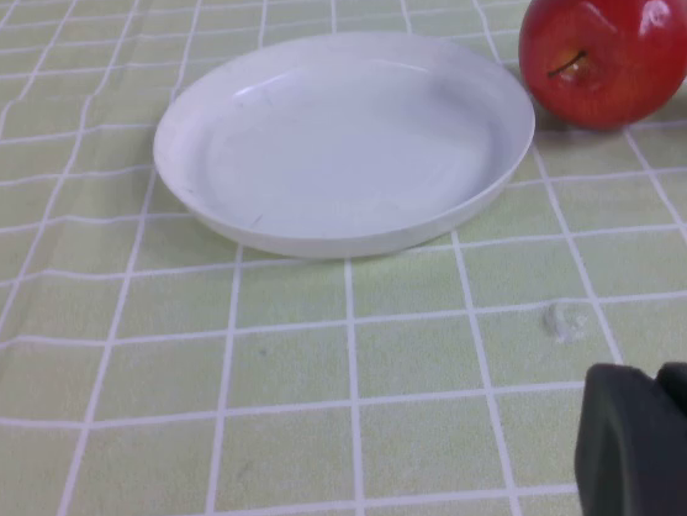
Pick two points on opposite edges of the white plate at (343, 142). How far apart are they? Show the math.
True size ≈ 18.4 cm
Edges: (154, 145), (529, 145)
Apparent size = 529 - 154 = 375 px
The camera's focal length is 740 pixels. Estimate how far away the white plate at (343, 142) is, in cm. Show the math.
Depth = focal length × true size / apparent size = 740 × 18.4 / 375 = 36.3 cm
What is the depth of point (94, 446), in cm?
26.9
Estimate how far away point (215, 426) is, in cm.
27.1
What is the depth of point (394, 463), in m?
0.25
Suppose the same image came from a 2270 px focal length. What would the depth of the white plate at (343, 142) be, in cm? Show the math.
Depth = focal length × true size / apparent size = 2270 × 18.4 / 375 = 111.4 cm
